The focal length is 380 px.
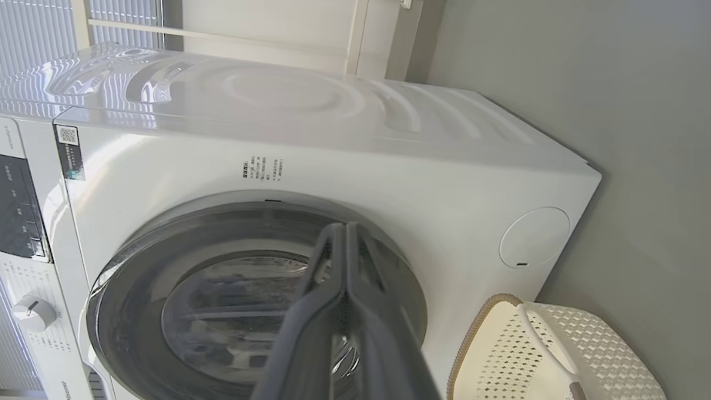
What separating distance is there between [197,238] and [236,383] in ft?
1.040

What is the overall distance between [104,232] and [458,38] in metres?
0.925

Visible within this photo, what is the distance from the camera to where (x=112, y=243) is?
17.70 inches

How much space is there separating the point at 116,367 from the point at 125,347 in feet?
0.098

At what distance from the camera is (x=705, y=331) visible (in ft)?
1.310

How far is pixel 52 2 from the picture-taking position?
933 mm

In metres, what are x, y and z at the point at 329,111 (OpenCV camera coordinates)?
(-0.035, -0.120, 0.506)

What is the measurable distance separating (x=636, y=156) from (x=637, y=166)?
0.014 metres

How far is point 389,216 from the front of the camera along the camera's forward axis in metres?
0.489

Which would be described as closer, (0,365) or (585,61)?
(585,61)

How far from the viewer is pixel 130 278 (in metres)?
0.442

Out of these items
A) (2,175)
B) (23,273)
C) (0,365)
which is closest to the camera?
(2,175)

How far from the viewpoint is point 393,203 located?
477 millimetres

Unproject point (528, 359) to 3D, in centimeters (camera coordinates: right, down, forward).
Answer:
(27.4, 25.4, 63.0)

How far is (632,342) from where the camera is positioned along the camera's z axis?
0.480m

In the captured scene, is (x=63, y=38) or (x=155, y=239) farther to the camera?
(x=63, y=38)

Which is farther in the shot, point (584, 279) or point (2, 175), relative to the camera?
point (584, 279)

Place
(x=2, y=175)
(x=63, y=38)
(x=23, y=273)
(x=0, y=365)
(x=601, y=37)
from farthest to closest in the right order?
(x=0, y=365)
(x=63, y=38)
(x=601, y=37)
(x=23, y=273)
(x=2, y=175)

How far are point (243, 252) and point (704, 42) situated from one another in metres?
0.572

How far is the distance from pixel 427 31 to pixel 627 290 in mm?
845

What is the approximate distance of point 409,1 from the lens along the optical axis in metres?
1.059

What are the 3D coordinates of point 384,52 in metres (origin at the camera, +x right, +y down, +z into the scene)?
(0.096, -0.477, 1.194)

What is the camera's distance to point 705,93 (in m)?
0.400
